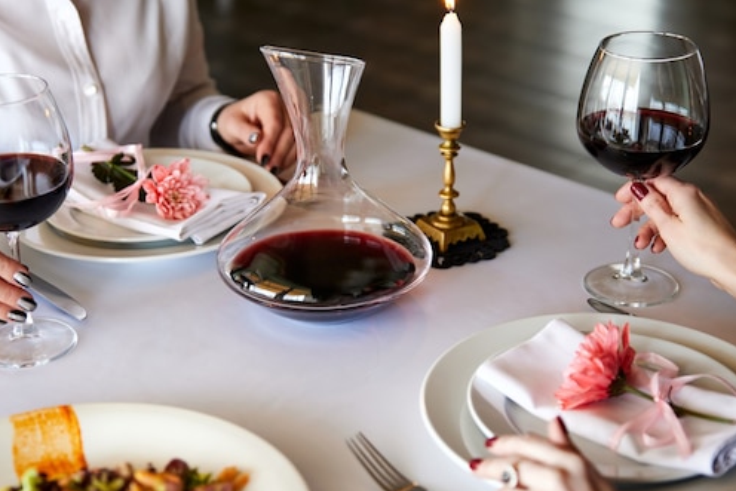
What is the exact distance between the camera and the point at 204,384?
1.08 m

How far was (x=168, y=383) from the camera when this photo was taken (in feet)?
3.54

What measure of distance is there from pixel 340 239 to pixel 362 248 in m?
0.03

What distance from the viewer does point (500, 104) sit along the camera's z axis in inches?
161

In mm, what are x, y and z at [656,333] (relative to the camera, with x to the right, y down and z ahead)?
(289, 88, 1104)

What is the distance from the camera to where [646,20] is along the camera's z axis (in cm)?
478

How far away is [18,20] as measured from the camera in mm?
1604

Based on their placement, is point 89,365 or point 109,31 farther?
point 109,31

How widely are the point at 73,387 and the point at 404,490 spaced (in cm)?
36

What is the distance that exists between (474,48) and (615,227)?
3400 millimetres

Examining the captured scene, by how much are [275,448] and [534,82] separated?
353 cm

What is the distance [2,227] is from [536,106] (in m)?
3.13

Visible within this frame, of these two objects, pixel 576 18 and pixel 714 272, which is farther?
pixel 576 18

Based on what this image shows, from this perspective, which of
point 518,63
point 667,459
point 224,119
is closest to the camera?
point 667,459

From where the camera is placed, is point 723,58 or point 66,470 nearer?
point 66,470

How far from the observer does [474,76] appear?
4.37 meters

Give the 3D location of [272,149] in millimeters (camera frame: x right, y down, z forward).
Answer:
(-141, -142, 1601)

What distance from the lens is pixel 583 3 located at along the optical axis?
511 cm

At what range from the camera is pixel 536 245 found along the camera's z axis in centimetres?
135

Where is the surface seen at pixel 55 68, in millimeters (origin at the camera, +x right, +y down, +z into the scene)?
(-472, -267, 1638)

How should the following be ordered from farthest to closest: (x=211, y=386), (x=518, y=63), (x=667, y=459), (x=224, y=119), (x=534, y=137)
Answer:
(x=518, y=63) > (x=534, y=137) > (x=224, y=119) > (x=211, y=386) > (x=667, y=459)

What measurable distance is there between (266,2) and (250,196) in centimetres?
416

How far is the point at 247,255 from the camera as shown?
1.20 metres
